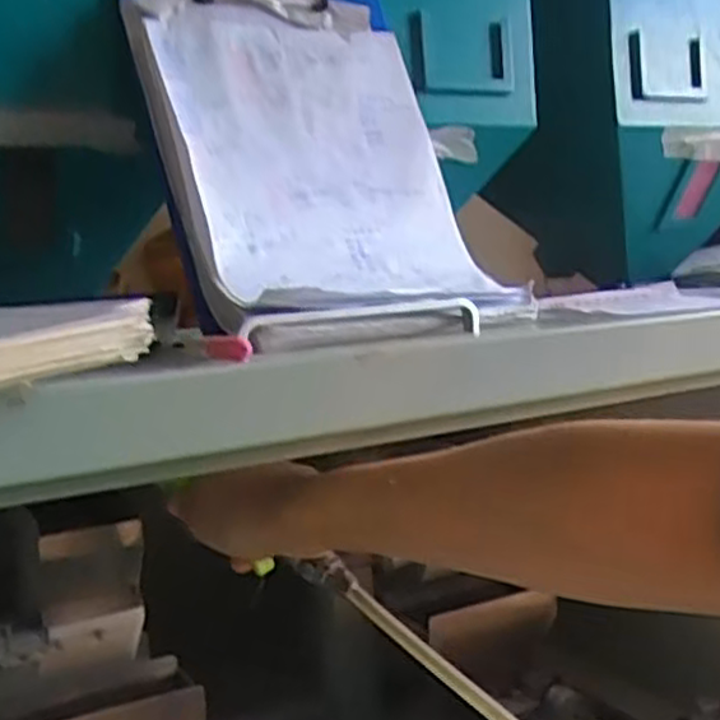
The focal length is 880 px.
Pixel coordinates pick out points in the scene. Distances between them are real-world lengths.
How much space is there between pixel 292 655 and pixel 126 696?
158 millimetres

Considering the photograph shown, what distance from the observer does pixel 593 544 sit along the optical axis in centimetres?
34.8

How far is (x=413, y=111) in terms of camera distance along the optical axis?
26.43 inches

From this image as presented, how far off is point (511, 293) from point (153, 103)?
0.274 metres

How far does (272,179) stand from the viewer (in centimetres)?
60.3

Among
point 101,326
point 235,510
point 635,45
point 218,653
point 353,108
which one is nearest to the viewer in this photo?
point 101,326

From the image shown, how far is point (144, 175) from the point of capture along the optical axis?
2.152 ft

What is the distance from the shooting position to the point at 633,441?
0.344 m

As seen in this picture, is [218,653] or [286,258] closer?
[286,258]

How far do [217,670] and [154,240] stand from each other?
36.0cm

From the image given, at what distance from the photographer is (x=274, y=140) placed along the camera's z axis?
0.615 metres

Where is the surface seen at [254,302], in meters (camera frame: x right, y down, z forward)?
(-0.062, -0.034, 0.518)

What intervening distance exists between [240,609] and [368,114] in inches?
16.43

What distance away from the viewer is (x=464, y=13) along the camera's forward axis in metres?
0.745

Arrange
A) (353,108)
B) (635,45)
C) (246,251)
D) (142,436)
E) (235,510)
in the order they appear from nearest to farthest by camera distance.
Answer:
(142,436)
(235,510)
(246,251)
(353,108)
(635,45)

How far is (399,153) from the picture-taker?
0.653m

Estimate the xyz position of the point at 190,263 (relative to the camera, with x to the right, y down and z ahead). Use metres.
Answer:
(-0.111, -0.063, 0.576)

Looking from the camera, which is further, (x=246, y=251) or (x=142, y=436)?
(x=246, y=251)

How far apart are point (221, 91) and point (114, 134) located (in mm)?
95

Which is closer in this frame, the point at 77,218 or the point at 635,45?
the point at 77,218

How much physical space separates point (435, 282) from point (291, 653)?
348 mm

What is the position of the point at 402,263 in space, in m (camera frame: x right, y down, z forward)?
(0.030, -0.068, 0.620)

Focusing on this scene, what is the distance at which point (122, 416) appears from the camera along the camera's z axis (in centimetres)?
38.3
